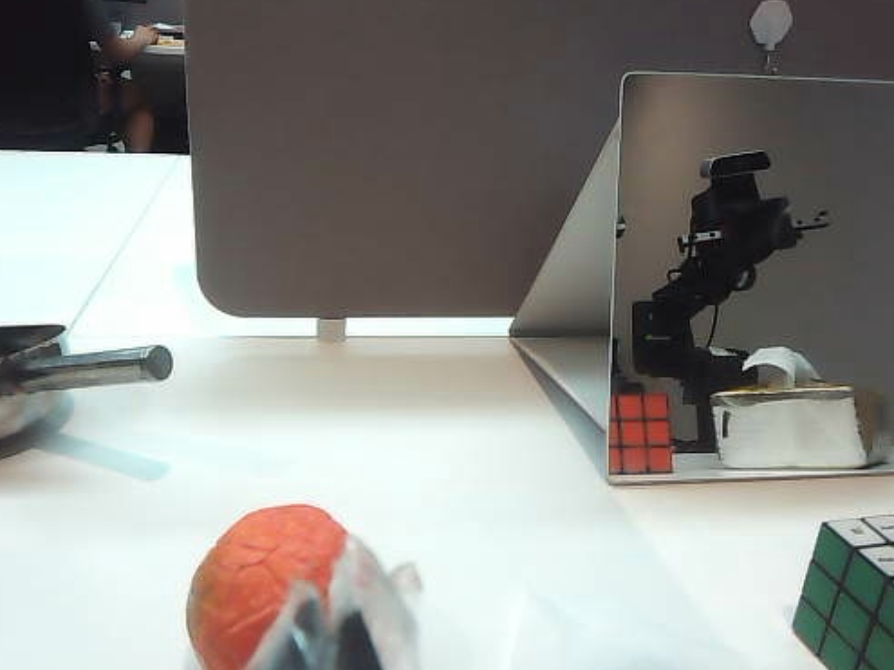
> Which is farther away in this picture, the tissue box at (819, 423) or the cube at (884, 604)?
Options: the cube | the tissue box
the tissue box
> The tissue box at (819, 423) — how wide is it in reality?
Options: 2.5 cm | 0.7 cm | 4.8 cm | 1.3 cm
4.8 cm
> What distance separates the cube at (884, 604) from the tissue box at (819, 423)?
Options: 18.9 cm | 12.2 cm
18.9 cm
